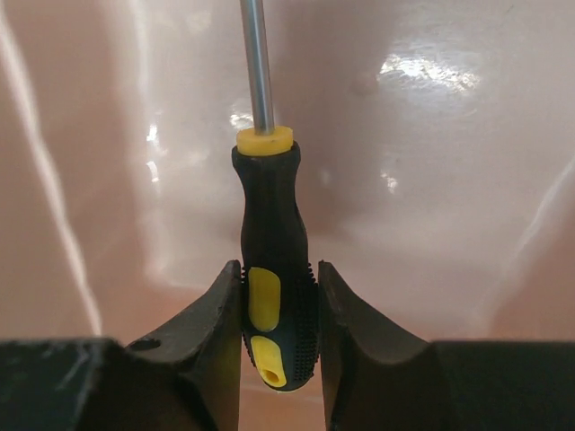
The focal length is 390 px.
The point at [304, 40] sits 12.2 centimetres from the camera.
The extra depth of the point at [162, 153] over the point at [54, 176] is 2.2 centimetres.
From the point at [523, 24] to the point at [304, 40] it is 6.4 centimetres.
Comparing the point at [141, 275] with the point at [265, 233], the object at greater depth is the point at [141, 275].
